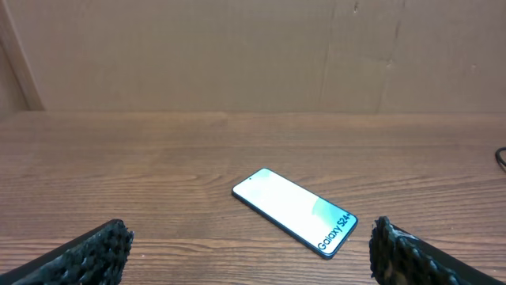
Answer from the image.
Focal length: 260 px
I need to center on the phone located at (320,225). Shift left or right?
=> Right, as far as I can tell.
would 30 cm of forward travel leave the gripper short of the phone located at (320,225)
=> No
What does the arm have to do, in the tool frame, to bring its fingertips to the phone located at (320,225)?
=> The gripper should go 8.1 cm right, 15.4 cm down and 16.5 cm forward.
